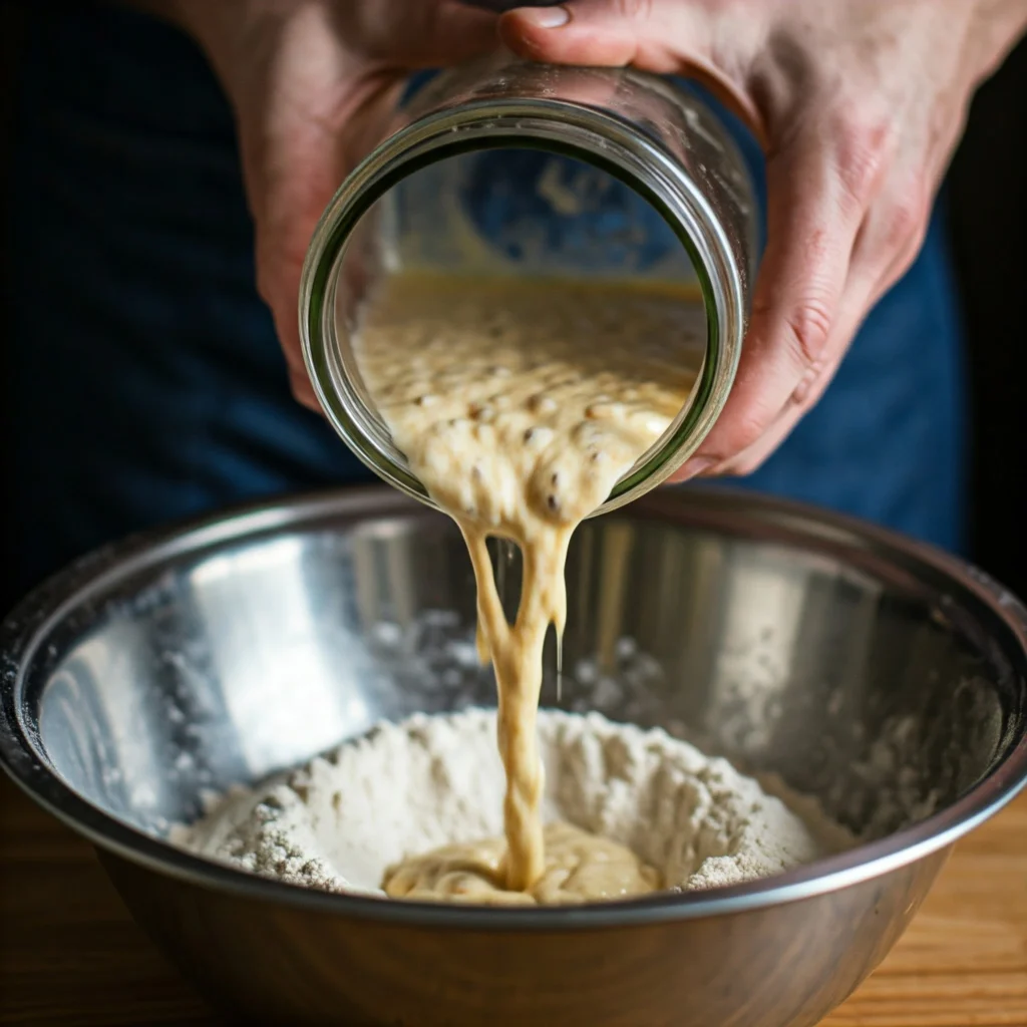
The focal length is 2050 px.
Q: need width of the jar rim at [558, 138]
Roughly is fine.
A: 0.09 m
